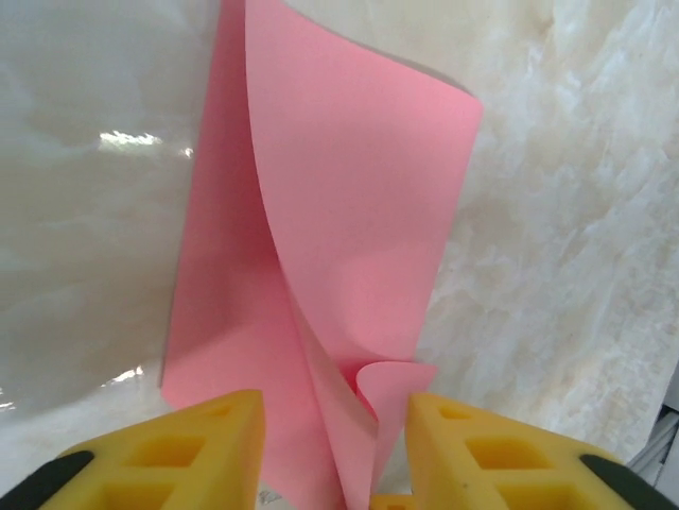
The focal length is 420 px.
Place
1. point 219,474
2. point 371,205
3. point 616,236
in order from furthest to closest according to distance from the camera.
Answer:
point 616,236
point 371,205
point 219,474

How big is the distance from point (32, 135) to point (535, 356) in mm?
241

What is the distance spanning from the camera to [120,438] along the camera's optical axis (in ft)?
0.223

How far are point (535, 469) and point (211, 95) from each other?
94 mm

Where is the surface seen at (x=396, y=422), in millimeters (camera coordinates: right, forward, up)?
(26, 172, -67)

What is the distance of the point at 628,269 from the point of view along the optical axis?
275mm

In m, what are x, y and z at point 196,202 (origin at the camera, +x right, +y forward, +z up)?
(-0.032, 0.098, 0.013)

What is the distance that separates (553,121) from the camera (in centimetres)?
17.2

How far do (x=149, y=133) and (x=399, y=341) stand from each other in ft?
0.360

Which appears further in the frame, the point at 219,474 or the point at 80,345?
the point at 80,345

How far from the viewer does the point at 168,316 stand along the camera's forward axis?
0.102 meters

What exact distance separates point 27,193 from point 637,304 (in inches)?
14.45

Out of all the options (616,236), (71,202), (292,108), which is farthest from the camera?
(616,236)

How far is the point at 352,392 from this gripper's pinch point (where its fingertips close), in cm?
5.7

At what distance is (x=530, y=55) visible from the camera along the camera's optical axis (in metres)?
0.152

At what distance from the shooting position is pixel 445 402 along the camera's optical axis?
0.277 feet

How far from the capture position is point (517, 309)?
0.664 ft

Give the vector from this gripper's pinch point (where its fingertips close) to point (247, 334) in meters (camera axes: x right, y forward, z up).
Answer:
(-0.024, 0.022, 0.013)

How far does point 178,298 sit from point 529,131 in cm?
14.5

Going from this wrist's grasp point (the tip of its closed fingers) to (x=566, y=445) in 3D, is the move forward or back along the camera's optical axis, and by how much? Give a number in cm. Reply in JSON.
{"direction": "back", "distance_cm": 2.8}

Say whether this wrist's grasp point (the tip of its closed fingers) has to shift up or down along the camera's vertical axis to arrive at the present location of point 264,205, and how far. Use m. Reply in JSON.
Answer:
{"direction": "up", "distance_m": 0.048}

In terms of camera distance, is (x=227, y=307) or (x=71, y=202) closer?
(x=71, y=202)

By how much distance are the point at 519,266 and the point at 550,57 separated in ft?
0.285

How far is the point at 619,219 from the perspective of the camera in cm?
24.1

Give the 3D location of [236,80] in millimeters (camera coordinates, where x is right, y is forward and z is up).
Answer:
(-22, 94, 40)

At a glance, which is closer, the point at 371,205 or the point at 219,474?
the point at 219,474

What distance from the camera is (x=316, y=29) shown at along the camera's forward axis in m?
0.101
